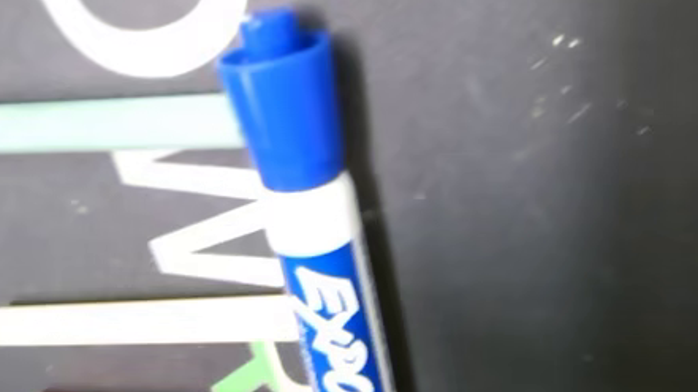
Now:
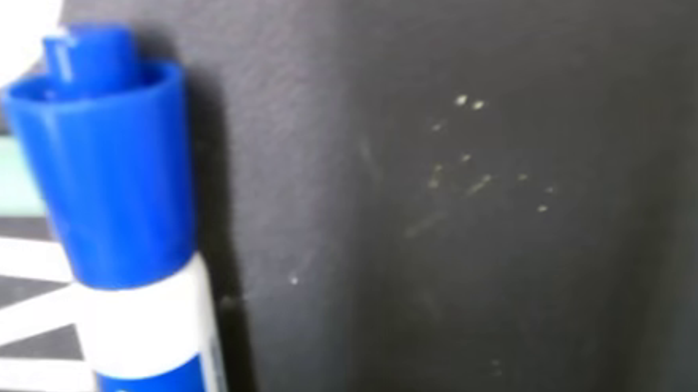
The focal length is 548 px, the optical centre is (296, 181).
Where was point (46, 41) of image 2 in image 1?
[242, 24]
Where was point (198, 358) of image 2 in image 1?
[351, 244]
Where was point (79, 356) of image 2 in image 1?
[268, 253]
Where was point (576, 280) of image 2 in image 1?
[681, 195]
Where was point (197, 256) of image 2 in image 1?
[345, 172]
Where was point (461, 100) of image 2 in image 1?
[557, 40]
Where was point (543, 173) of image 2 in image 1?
[640, 98]
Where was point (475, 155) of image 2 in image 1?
[574, 86]
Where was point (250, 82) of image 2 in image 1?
[381, 41]
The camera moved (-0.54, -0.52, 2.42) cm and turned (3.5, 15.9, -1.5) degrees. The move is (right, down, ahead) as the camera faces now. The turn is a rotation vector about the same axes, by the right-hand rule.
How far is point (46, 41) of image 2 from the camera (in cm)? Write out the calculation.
In image 1: (242, 24)
Lens distortion: small
Without the rotation = (242, 24) rotated by (-3.5, -15.9, 1.5) degrees = (86, 47)
Parallax in x = 86 - 46 = 40 px
Pixels from centre = 86 - 296 = -210 px
Depth = (focal length * move right - pixels from centre * move ahead) / parallax = (548 * (-0.54) - (-210) * 2.42) / 40 = (-295.92 - (-508.2)) / 40 = 212.28 / 40 = 5.3 cm
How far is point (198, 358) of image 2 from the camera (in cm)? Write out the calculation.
In image 1: (351, 244)
Lens distortion: small
Without the rotation = (351, 244) rotated by (-3.5, -15.9, 1.5) degrees = (195, 279)
Parallax in y = 279 - 358 = -79 px
Pixels from centre = 279 - 181 = 98 px
Depth = (focal length * move down - pixels from centre * move ahead) / parallax = (548 * (-0.52) - 98 * 2.42) / (-79) = (-284.96 - 237.16) / (-79) = -522.12 / (-79) = 6.6 cm
